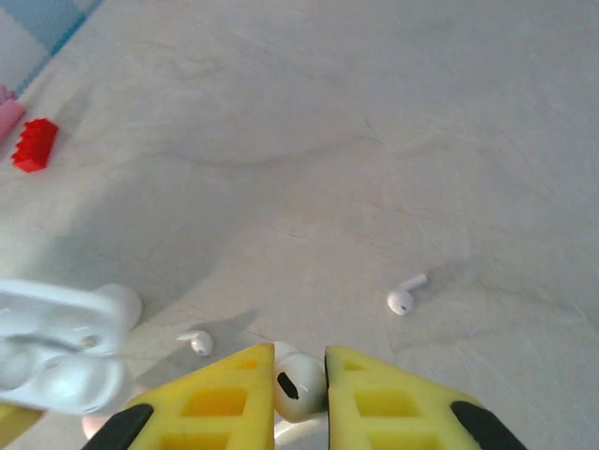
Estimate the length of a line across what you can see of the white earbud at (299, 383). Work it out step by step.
Actual size ≈ 1.5 cm
Edges: (299, 351), (301, 420)
Apparent size = √((301 - 299)² + (420 - 351)²) = 69 px
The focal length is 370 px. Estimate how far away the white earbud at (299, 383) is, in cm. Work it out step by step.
Depth = focal length × actual size / apparent size = 370 × 1.5 / 69 = 8.0 cm
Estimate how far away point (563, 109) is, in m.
0.264
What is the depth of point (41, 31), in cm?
57.5
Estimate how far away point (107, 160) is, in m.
0.409
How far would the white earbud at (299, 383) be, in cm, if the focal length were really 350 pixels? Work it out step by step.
Depth = focal length × actual size / apparent size = 350 × 1.5 / 69 = 7.6 cm
